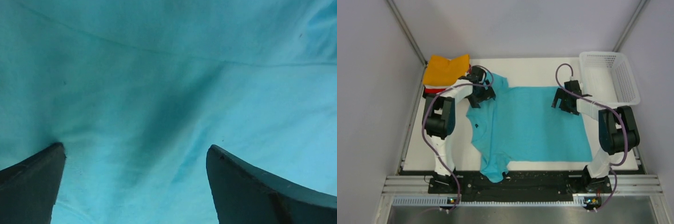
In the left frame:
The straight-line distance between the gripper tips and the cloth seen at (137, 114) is 0.9 inches.
